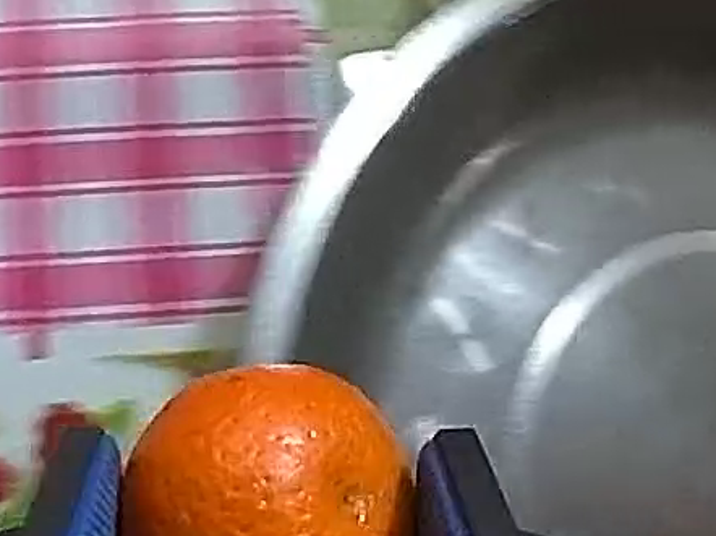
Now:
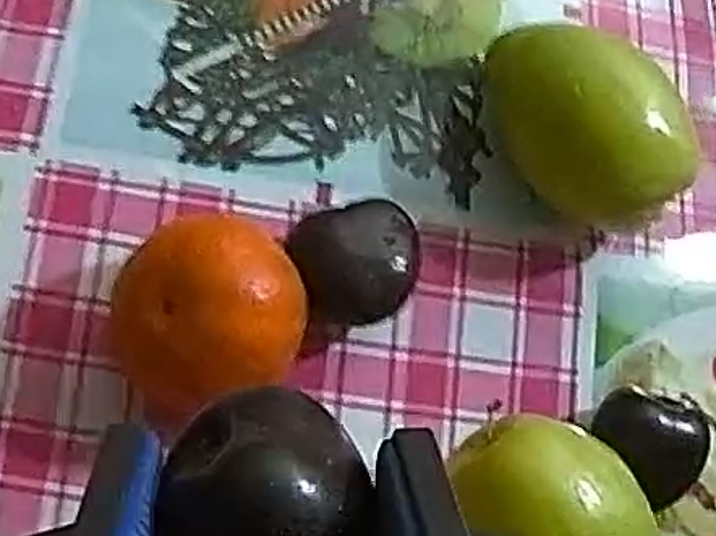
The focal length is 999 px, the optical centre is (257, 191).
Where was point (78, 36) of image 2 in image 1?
out of view
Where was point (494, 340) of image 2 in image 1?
out of view
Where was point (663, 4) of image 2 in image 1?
out of view
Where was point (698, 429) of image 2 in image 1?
out of view
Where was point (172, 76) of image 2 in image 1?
out of view
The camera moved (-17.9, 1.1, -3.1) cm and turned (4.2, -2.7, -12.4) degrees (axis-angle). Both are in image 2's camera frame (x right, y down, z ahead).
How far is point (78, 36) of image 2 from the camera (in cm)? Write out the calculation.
Same point in image 1: out of view, so can't triangulate
Depth ≈ 22.3 cm
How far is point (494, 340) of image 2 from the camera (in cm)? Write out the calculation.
Same point in image 1: out of view, so can't triangulate
Depth ≈ 21.2 cm
